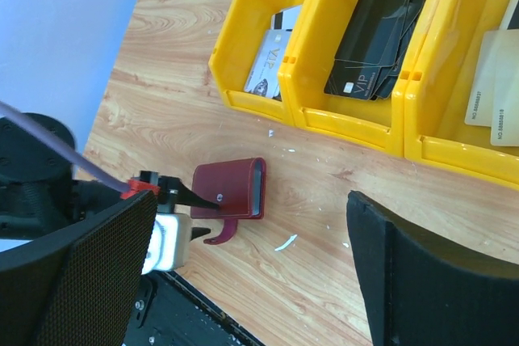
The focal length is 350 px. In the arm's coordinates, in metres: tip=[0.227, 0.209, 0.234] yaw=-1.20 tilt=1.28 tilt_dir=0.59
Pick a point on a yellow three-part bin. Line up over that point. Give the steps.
Yellow three-part bin: pixel (412, 126)
Going straight down, the gripper lands at: (401, 241)
Error right in the image: about 0.037 m
Error up in the image: about 0.080 m
Image right, in the arm's axes = (cos(yaw), sin(yaw)) = (cos(-1.20), sin(-1.20)) = (0.362, -0.932)
Image up, in the arm's axes = (-sin(yaw), cos(yaw)) = (0.932, 0.362)
Move = error right * image right + error up * image up = 0.037 * (0.362, -0.932) + 0.080 * (0.932, 0.362) = (0.088, -0.006) m
Goal = tip + move = (0.227, 0.209) + (0.088, -0.006) = (0.315, 0.203) m
Distance to move = sqrt(0.088^2 + (-0.006)^2) = 0.088 m
Lined up before moving (within 0.02 m)? 0.088 >= 0.02, so no
